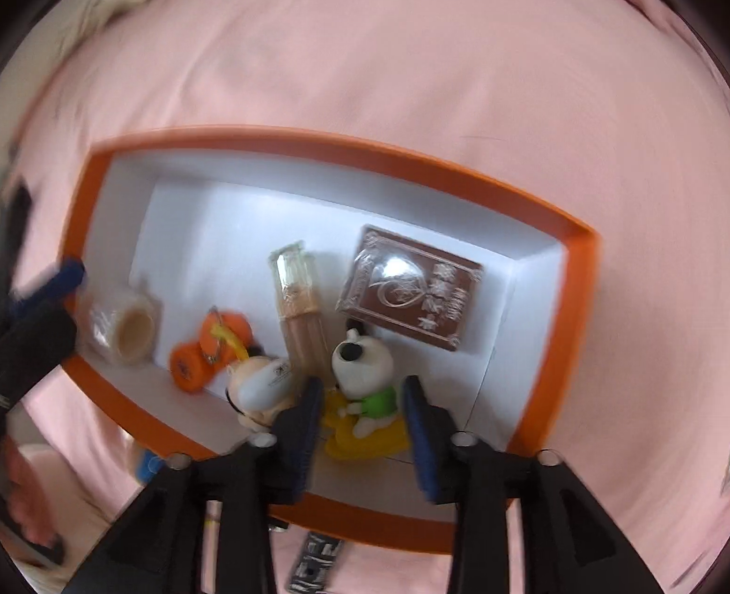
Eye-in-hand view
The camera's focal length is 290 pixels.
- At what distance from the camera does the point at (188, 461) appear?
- around 6.1 cm
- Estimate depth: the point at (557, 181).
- around 12.3 cm
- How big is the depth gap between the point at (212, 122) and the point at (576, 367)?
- around 3.2 cm
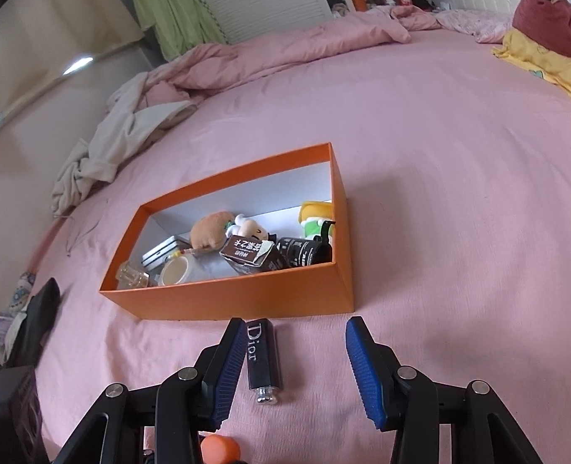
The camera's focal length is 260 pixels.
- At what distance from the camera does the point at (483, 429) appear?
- around 3.7 cm
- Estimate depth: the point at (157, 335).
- around 22.7 cm
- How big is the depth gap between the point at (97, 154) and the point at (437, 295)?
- around 58.7 cm
